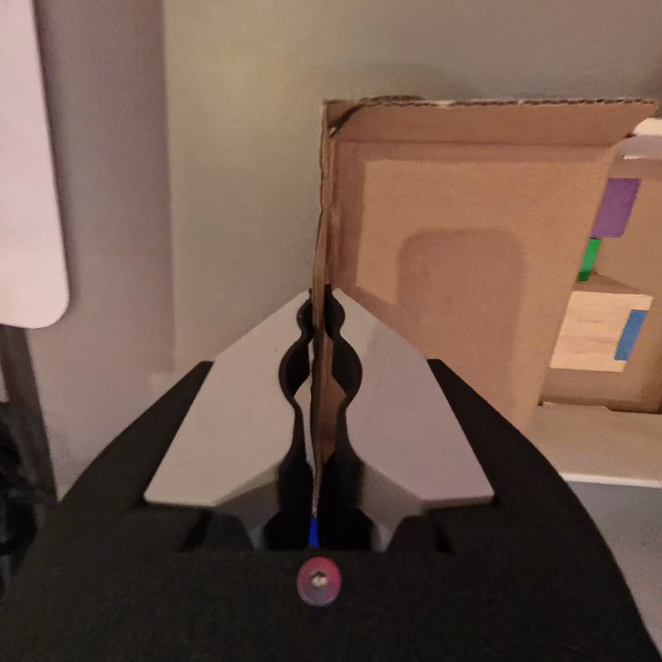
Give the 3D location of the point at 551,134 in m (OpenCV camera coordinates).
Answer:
(0.074, -0.066, 0.122)

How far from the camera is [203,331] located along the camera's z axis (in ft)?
0.736

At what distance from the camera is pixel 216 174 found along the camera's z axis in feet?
0.617

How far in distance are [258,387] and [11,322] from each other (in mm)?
229

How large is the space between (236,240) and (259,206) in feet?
0.075

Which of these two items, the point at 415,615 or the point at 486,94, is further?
the point at 486,94

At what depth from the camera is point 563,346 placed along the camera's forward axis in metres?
0.171

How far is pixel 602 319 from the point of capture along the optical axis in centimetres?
16.5

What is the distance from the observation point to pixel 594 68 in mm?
163

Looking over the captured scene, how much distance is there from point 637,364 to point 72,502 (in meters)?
0.268

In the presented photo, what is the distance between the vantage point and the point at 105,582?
0.171 ft

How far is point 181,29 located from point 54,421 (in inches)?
10.26

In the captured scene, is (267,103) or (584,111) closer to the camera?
(584,111)

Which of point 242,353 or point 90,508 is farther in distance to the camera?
point 242,353

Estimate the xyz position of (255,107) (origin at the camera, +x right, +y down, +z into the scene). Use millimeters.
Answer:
(-37, -109, 175)

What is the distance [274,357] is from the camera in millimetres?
97

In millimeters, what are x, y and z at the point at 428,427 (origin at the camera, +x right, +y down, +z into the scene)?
(21, 21, 78)

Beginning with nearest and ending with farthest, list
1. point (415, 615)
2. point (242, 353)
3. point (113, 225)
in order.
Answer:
point (415, 615), point (242, 353), point (113, 225)

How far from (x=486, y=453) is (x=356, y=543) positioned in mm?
196

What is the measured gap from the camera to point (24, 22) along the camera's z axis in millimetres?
163

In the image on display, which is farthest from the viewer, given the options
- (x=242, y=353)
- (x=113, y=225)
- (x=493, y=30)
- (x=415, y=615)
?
(x=113, y=225)

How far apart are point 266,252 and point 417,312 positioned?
94mm

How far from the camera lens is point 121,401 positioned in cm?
24.8
